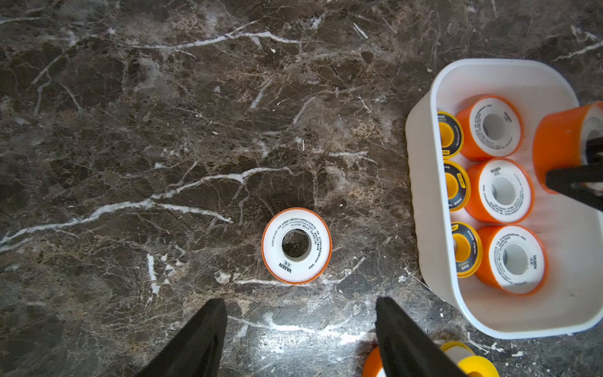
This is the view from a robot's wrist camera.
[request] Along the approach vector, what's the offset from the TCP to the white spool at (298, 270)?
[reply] That'd be 3.6 inches.
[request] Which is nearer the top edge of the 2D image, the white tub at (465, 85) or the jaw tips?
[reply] The white tub at (465, 85) is closer to the top edge than the jaw tips.
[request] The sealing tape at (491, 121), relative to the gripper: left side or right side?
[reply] Right.
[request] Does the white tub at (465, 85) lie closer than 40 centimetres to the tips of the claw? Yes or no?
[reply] yes
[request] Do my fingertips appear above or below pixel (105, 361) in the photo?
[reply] In the photo, the fingertips are above pixel (105, 361).
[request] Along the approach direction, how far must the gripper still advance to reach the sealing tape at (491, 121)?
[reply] About 7.8 inches.
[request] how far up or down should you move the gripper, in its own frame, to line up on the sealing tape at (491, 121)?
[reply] It's 1.6 inches up.
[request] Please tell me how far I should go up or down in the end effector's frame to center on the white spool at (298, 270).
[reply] Go 3.0 inches down.
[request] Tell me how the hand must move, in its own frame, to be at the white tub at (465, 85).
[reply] Go 7.3 inches right, 3.1 inches up and 7.7 inches forward.
